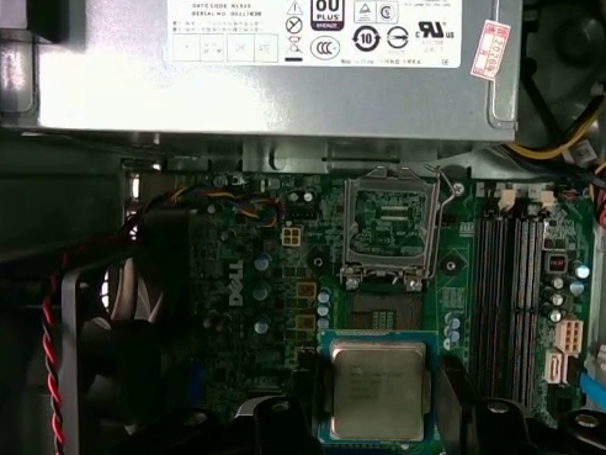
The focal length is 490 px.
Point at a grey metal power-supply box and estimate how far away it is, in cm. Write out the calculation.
Pixel: (239, 22)
Edges: (71, 16), (520, 27)
Size in the image = sqrt((520 - 71)^2 + (27 - 16)^2) = 449 px
Actual size ≈ 11.9 cm
Depth = focal length * actual size / size in the image = 490 * 11.9 / 449 = 13.0 cm
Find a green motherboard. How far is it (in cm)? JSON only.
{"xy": [367, 268], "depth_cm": 27.3}
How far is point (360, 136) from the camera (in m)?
0.132
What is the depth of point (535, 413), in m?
0.280
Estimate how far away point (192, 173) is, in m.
0.273
